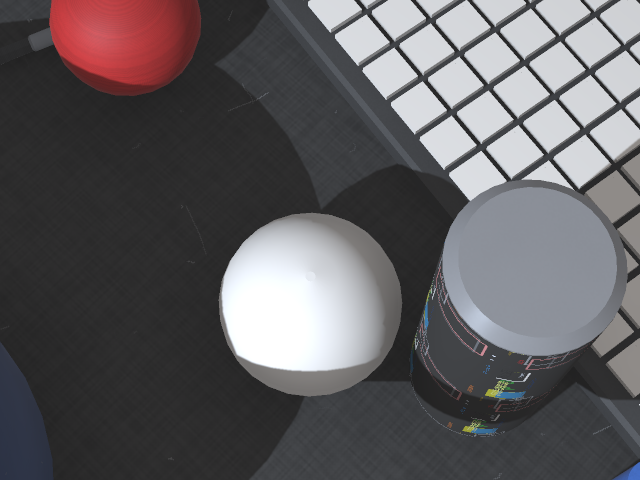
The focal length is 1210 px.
[request] Report the depth value at the ball at (x=310, y=304). I need it in inches.
[reply] 16.2 in
[request] Check whether the distance from the camera to the can at (x=514, y=304) exceeds 30 in. (Y/N)
[reply] N
[request] What's the range from the camera to the spot at pixel (x=577, y=379) in inches?
[reply] 18.3 in
